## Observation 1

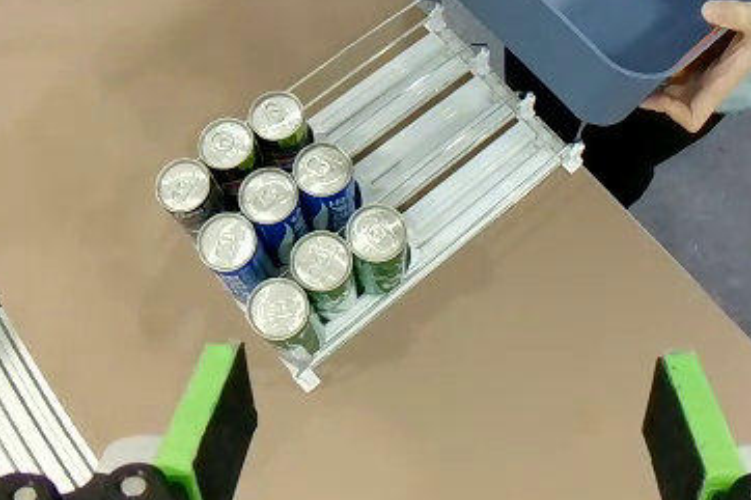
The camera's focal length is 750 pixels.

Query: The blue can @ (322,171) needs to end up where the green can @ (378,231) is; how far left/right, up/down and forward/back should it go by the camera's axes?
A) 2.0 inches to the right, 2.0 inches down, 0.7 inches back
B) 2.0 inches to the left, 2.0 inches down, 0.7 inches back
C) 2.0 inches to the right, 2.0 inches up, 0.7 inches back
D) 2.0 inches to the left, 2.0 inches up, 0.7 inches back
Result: A) 2.0 inches to the right, 2.0 inches down, 0.7 inches back
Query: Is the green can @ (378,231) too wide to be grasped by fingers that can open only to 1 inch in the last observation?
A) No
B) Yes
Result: B) Yes
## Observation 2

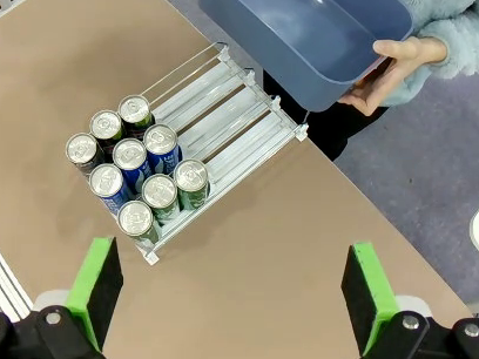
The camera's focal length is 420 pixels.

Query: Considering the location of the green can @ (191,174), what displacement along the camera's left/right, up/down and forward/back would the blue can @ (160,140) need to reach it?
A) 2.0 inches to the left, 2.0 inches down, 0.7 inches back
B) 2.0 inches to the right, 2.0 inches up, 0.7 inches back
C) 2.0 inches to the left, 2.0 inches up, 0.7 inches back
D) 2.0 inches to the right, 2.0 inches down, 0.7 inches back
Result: D) 2.0 inches to the right, 2.0 inches down, 0.7 inches back
